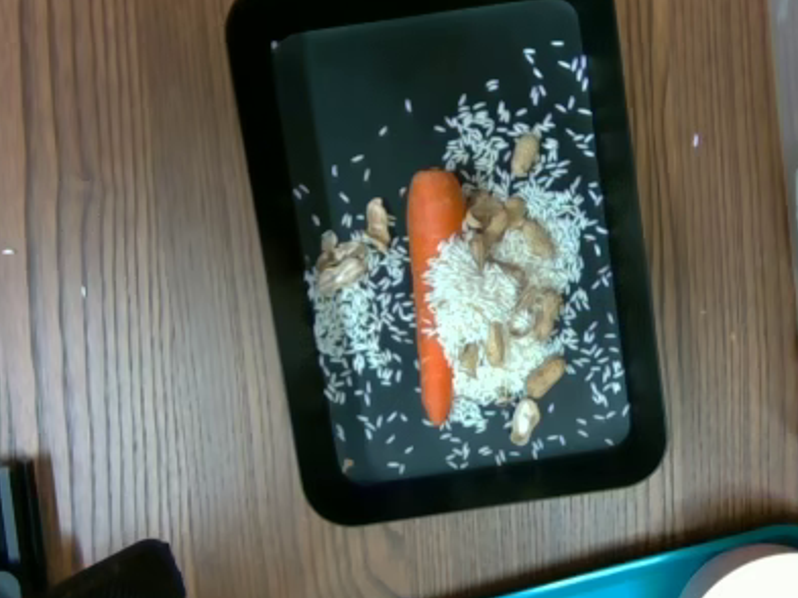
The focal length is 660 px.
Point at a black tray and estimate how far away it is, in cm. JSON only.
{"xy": [294, 7], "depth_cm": 34.4}
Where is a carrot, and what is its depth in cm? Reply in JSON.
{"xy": [438, 210], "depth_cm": 33.0}
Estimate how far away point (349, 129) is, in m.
0.353
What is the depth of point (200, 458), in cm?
37.0
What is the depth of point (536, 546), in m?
0.378
